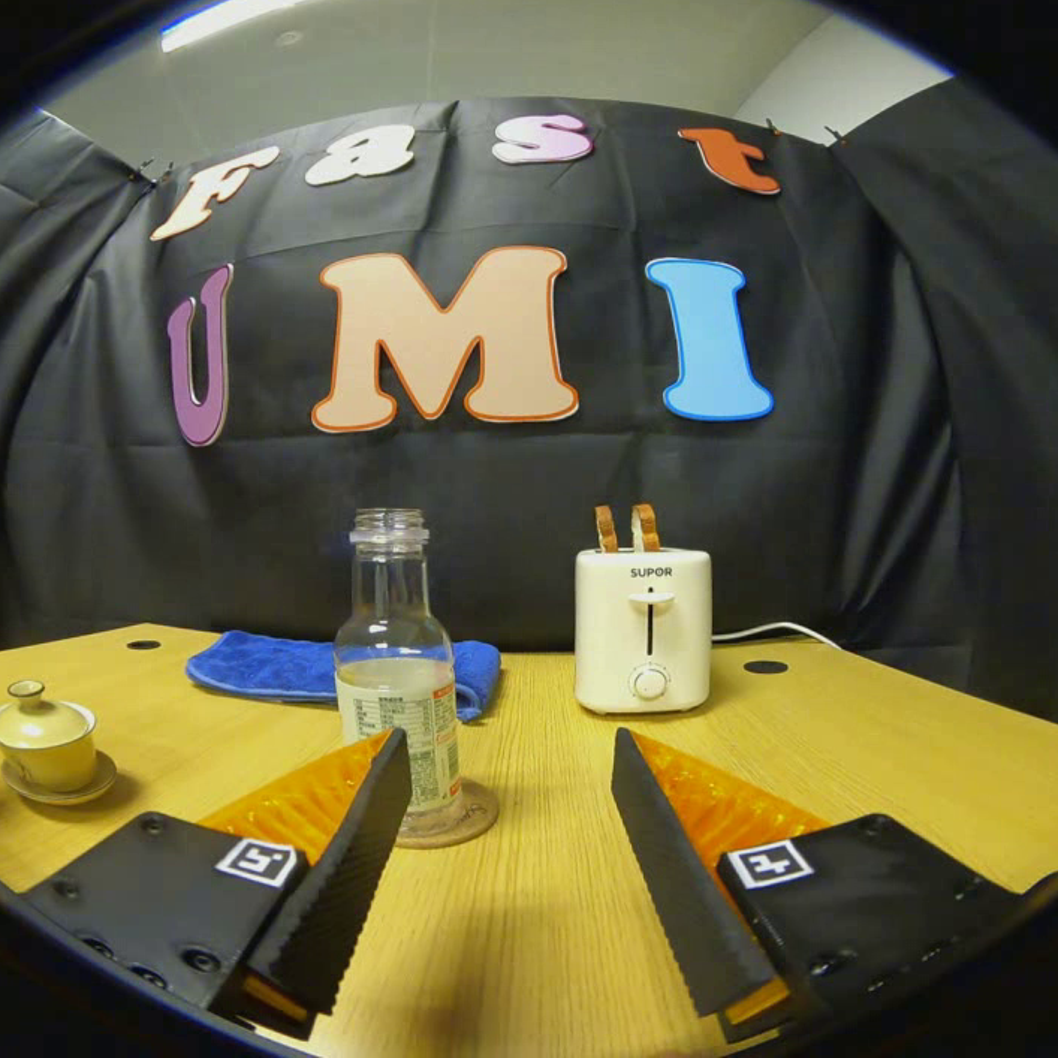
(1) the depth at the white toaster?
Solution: 40.6 cm.
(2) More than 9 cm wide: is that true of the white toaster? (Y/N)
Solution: Y.
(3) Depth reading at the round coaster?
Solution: 23.9 cm.
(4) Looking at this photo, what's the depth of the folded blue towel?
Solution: 47.5 cm.
